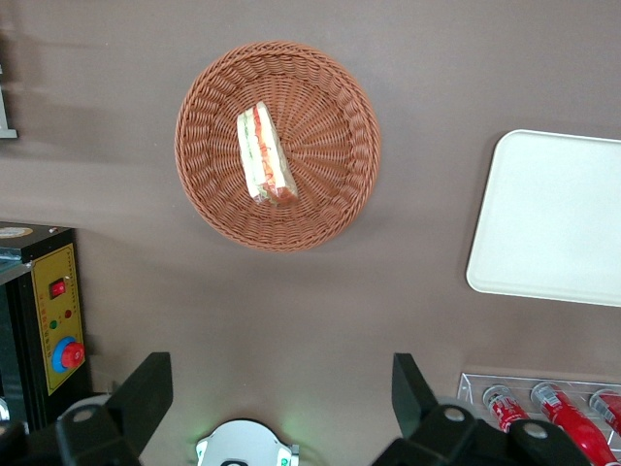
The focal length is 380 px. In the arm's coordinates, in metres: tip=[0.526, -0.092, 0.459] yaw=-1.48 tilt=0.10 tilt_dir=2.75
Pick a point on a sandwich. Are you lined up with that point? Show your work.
Sandwich: at (265, 155)
Spot straight below the gripper: (316, 200)
Error right in the image: about -0.064 m
Error up in the image: about 0.073 m
Image right, in the arm's axes = (cos(yaw), sin(yaw)) = (cos(-1.48), sin(-1.48)) = (0.091, -0.996)
Image up, in the arm's axes = (-sin(yaw), cos(yaw)) = (0.996, 0.091)
Move = error right * image right + error up * image up = -0.064 * (0.091, -0.996) + 0.073 * (0.996, 0.091) = (0.067, 0.070) m
New position = tip + move = (0.526, -0.092) + (0.067, 0.070) = (0.593, -0.022) m
Distance to move = sqrt(0.067^2 + 0.070^2) = 0.097 m
Lined up (within 0.02 m)? 0.097 >= 0.02, so no
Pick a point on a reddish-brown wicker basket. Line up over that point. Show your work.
Reddish-brown wicker basket: at (335, 200)
Spot straight below the gripper: (316, 200)
Error right in the image: about 0.029 m
Error up in the image: about 0.000 m
Image right, in the arm's axes = (cos(yaw), sin(yaw)) = (cos(-1.48), sin(-1.48)) = (0.091, -0.996)
Image up, in the arm's axes = (-sin(yaw), cos(yaw)) = (0.996, 0.091)
Move = error right * image right + error up * image up = 0.029 * (0.091, -0.996) + 0.000 * (0.996, 0.091) = (0.003, -0.029) m
New position = tip + move = (0.526, -0.092) + (0.003, -0.029) = (0.529, -0.121) m
Distance to move = sqrt(0.003^2 + (-0.029)^2) = 0.029 m
Lined up already (within 0.02 m)? 0.029 >= 0.02, so no
